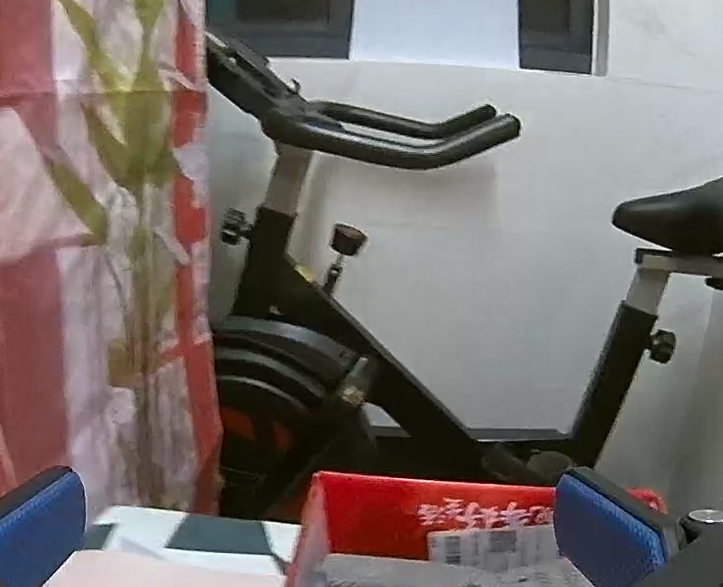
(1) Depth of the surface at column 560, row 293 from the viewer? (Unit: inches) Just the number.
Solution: 52.7
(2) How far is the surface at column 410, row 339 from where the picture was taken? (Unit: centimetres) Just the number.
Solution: 138.2
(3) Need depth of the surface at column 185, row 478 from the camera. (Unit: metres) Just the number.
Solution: 0.925
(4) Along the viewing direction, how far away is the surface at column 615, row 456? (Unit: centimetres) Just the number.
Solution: 143.0
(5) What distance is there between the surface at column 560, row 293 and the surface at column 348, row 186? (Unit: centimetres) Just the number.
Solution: 44.4
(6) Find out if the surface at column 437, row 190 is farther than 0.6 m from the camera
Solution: Yes
